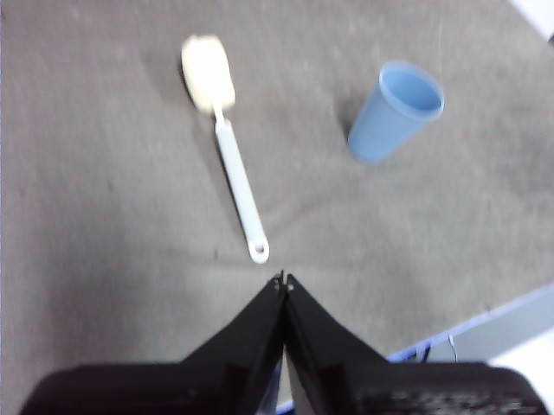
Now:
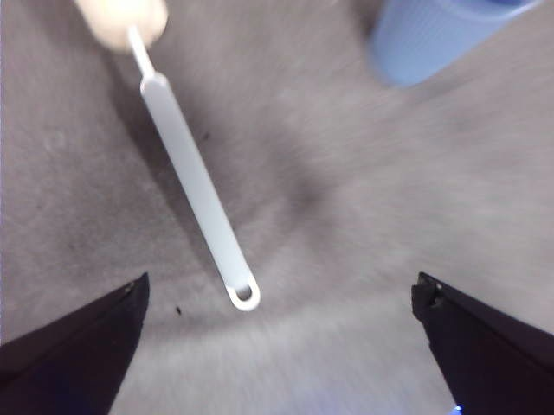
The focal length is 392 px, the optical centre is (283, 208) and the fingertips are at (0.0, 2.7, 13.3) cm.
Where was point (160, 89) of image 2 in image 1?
[227, 132]
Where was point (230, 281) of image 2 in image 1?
[252, 238]
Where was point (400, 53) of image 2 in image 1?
[367, 138]
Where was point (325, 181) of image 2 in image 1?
[315, 201]
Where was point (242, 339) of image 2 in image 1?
[255, 276]
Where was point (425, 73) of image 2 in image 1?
[381, 153]
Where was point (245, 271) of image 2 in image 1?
[262, 236]
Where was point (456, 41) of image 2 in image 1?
[399, 131]
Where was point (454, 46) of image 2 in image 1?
[398, 134]
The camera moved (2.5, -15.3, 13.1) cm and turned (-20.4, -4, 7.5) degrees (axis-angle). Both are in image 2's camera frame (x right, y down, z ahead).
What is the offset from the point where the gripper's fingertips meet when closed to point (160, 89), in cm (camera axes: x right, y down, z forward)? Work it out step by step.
Match in image 1: (227, 132)
Lens distortion: small
With the camera's turn undone = (227, 132) rotated by (20.4, 4, -7.5) degrees = (228, -21)
Parallax in y = -21 − 89 = -110 px
Pixels from centre = -21 − 208 = -229 px
Depth = (focal length × move down − pixels from centre × move ahead) ÷ parallax = (392 × (-15.3) − (-229) × 13.1) ÷ (-110) = (-5997.6 − (-2999.9)) ÷ (-110) = -2997.7 ÷ (-110) = 27.3 cm
Right of the camera = (x − centre x) × depth ÷ focal length = (160 − 283) × 27.3 ÷ 392 = -8.6 cm
Down from the camera = (y − centre y) × depth ÷ focal length = (89 − 208) × 27.3 ÷ 392 = -8.3 cm
Offset = (right, down, depth) − fingertips = (-8.6, -8.3, 27.3) − (0.0, 2.7, 13.3) = (-8.6, -11.0, 14.0) cm
If I closed now, would that point be between the fingertips? no
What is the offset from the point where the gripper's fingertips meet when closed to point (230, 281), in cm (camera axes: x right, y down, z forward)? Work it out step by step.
Match in image 1: (252, 238)
Lens distortion: small
With the camera's turn undone = (252, 238) rotated by (20.4, 4, -7.5) degrees = (274, 98)
Parallax in y = 98 − 281 = -183 px
Pixels from centre = 98 − 208 = -110 px
Depth = (focal length × move down − pixels from centre × move ahead) ÷ parallax = (392 × (-15.3) − (-110) × 13.1) ÷ (-183) = (-5997.6 − (-1441)) ÷ (-183) = -4556.6 ÷ (-183) = 24.9 cm
Right of the camera = (x − centre x) × depth ÷ focal length = (230 − 283) × 24.9 ÷ 392 = -3.4 cm
Down from the camera = (y − centre y) × depth ÷ focal length = (281 − 208) × 24.9 ÷ 392 = 4.6 cm
Offset = (right, down, depth) − fingertips = (-3.4, 4.6, 24.9) − (0.0, 2.7, 13.3) = (-3.4, 1.9, 11.6) cm
If I closed now, would that point be between the fingertips? no
